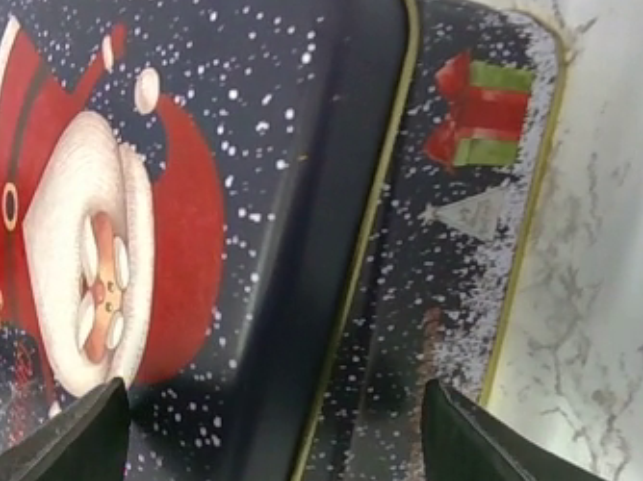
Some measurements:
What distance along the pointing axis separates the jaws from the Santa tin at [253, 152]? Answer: The Santa tin at [253, 152]: 1.8 centimetres.
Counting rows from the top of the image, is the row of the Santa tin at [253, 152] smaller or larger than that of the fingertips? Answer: The row number is smaller for the Santa tin at [253, 152].
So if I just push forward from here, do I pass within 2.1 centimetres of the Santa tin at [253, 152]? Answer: No
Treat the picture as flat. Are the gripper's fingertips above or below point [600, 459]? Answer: In the picture, the gripper's fingertips are above point [600, 459].
